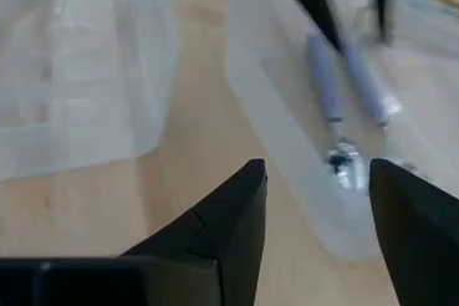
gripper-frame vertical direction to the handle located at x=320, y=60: down
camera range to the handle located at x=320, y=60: 344 mm
